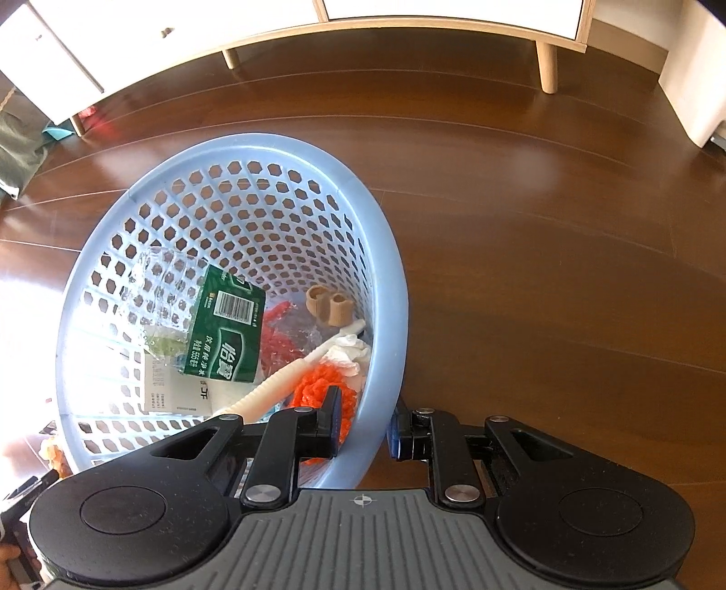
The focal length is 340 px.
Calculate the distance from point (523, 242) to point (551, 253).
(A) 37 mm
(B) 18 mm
A
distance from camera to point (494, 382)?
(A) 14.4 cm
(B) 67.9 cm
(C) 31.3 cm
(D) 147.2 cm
C
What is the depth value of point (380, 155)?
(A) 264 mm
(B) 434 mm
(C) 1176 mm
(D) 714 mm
B
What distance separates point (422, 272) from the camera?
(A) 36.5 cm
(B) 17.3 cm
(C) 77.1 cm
A
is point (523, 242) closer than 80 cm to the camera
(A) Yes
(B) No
A
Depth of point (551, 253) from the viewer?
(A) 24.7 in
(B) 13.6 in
B
